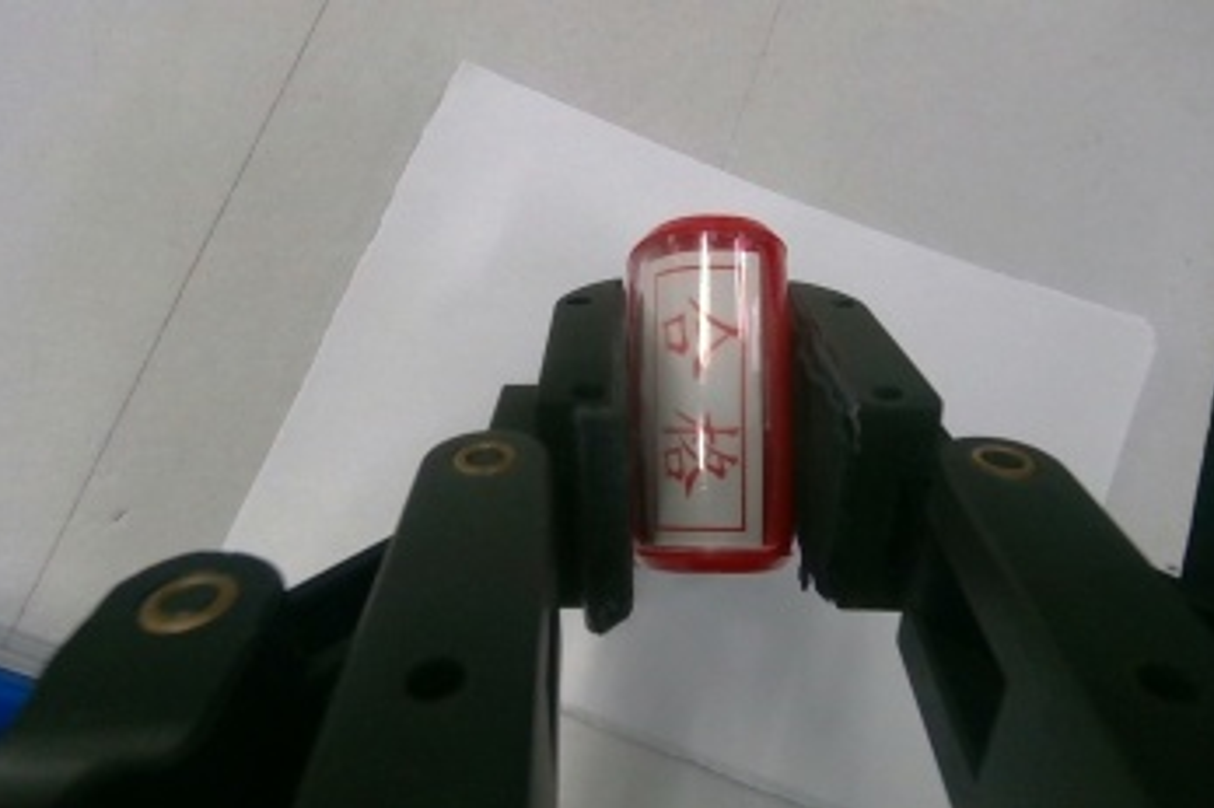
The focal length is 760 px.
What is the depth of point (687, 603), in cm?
13.6
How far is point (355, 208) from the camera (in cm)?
15.0
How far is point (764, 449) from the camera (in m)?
0.10
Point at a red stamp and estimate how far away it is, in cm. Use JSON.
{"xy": [708, 400], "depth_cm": 9.9}
